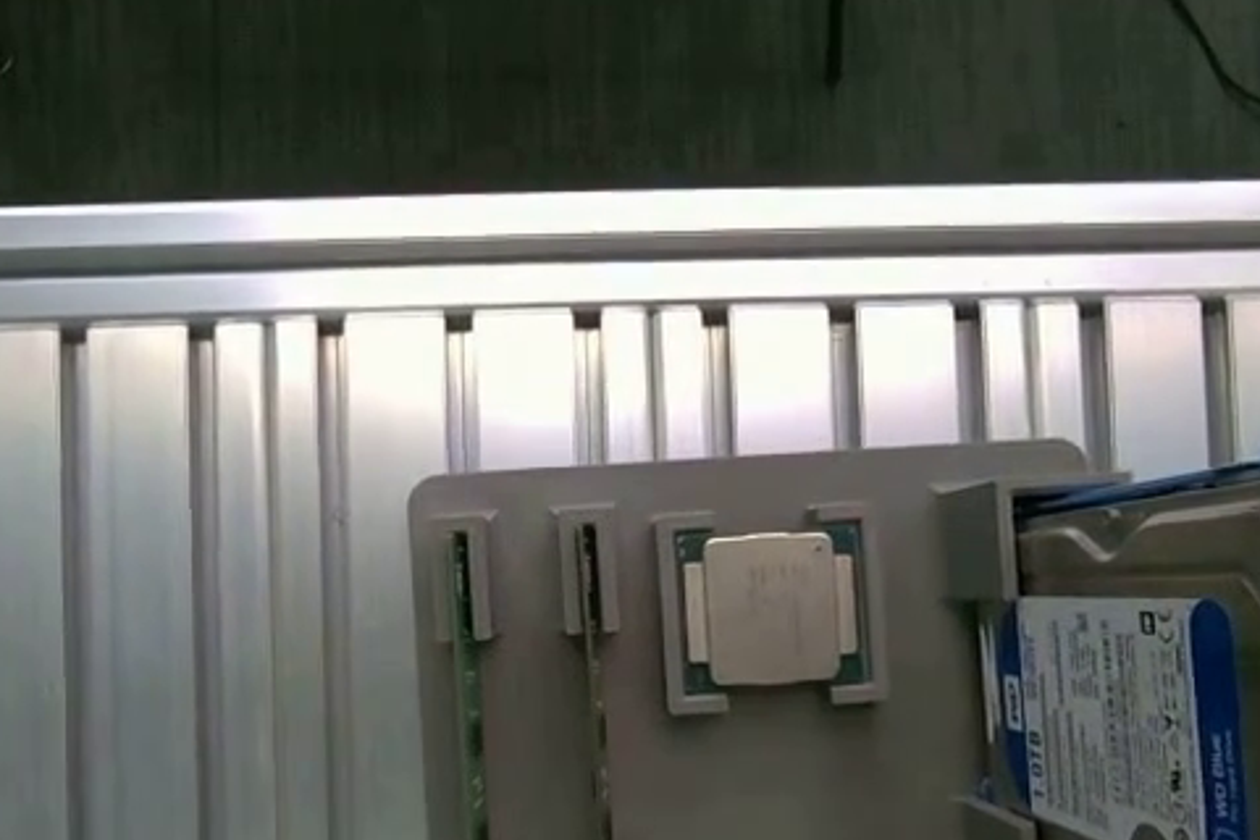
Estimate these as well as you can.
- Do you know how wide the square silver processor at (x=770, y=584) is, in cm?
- 3.8 centimetres
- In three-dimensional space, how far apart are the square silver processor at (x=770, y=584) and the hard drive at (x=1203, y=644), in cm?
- 11.7 centimetres
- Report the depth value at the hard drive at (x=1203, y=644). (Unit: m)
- 0.203 metres
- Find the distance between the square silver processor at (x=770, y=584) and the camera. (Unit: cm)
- 29.8 centimetres
